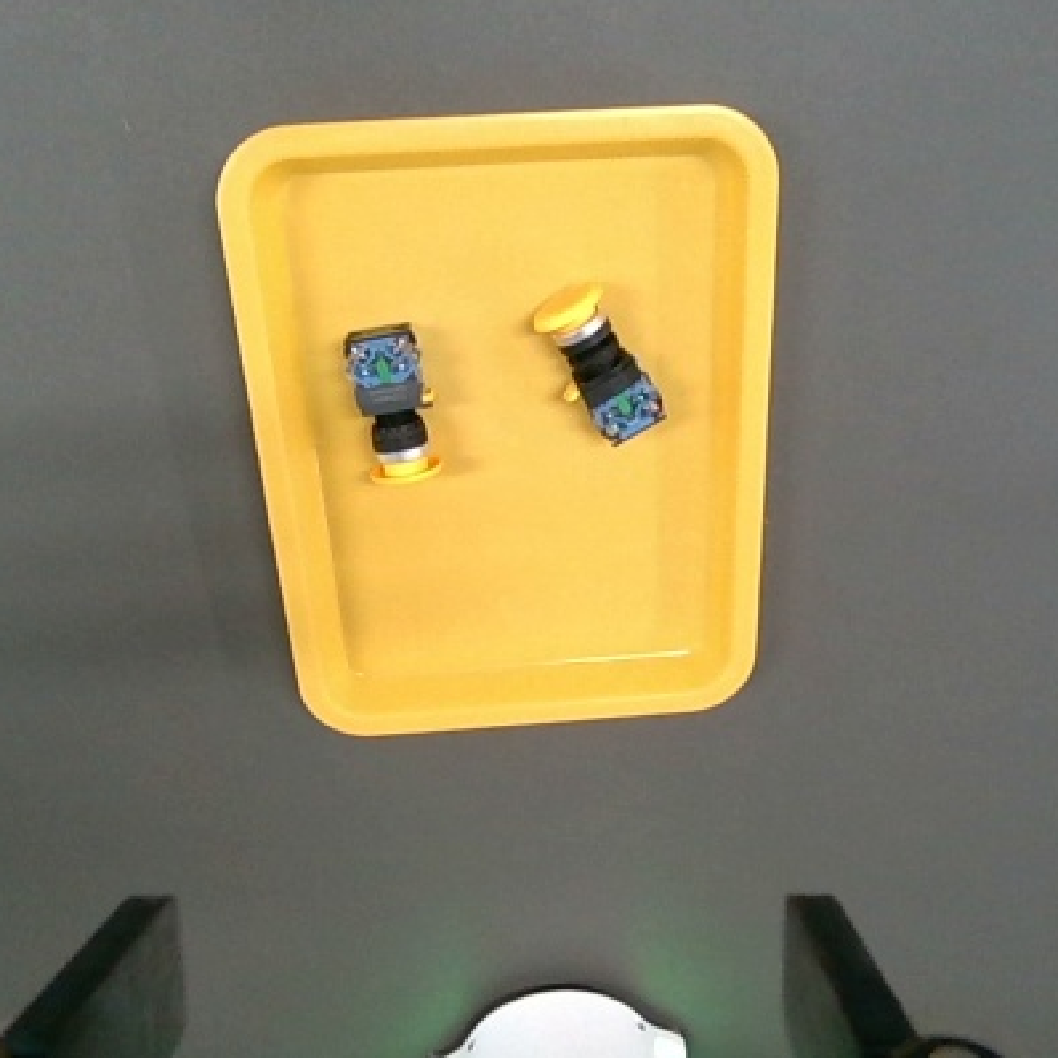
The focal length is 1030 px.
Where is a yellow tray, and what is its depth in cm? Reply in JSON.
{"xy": [567, 578], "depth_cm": 60.1}
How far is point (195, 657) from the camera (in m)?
0.61
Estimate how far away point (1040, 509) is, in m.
0.60
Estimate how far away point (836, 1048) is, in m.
0.12
